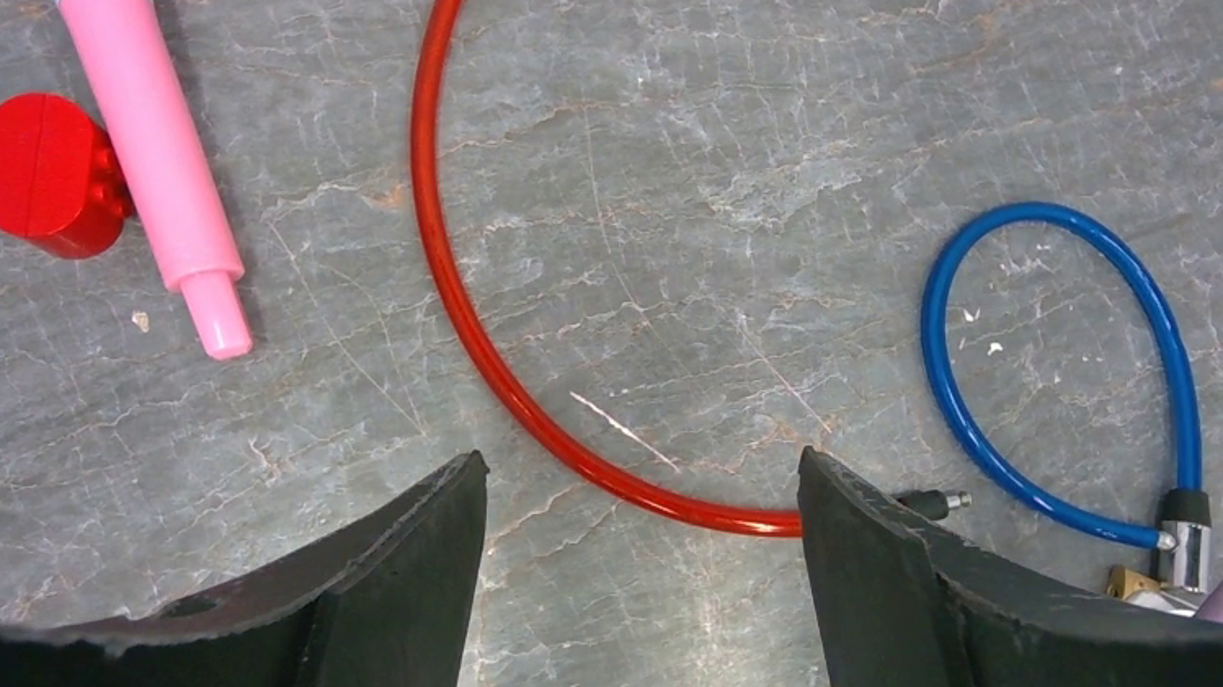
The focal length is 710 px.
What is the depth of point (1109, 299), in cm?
44.6
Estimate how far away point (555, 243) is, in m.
0.37
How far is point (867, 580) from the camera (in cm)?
10.5
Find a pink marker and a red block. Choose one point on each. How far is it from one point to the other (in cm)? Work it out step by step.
Pink marker: at (159, 144), depth ~ 30.4 cm
Red block: at (44, 172), depth ~ 29.1 cm
Offset across the image ~ 4.2 cm
Depth offset = 30.4 - 29.1 = 1.3 cm
Straight-line distance = sqrt(offset across the image**2 + depth offset**2) = sqrt(4.2**2 + 1.3**2) = 4.4 cm
